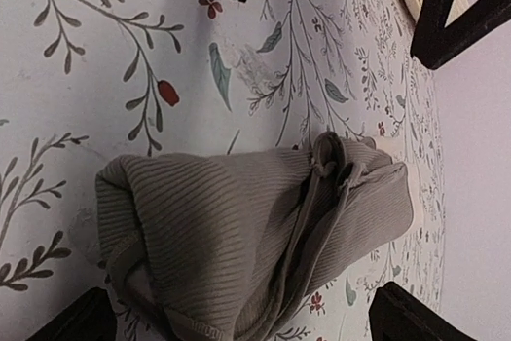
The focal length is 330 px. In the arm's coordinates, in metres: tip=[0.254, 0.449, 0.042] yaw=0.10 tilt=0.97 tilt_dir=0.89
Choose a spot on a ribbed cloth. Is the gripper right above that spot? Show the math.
Ribbed cloth: at (235, 236)
Spot straight below the gripper: (177, 286)
Error right in the image ≈ -0.008 m (measured in the arm's xy plane; from this camera angle, the point appears right of the landing spot)
Error up in the image ≈ 0.024 m
Image right, in the arm's axes = (cos(yaw), sin(yaw)) = (cos(0.10), sin(0.10)) = (0.995, 0.100)
Image up, in the arm's axes = (-sin(yaw), cos(yaw)) = (-0.100, 0.995)
Move = error right × image right + error up × image up = -0.008 × (0.995, 0.100) + 0.024 × (-0.100, 0.995) = (-0.010, 0.023) m
New position = tip + move = (0.254, 0.449) + (-0.010, 0.023) = (0.244, 0.472) m
Length of the move = √((-0.010)² + 0.023²) = 0.025 m
Lined up (within 0.02 m)? 0.025 ≥ 0.02, so no
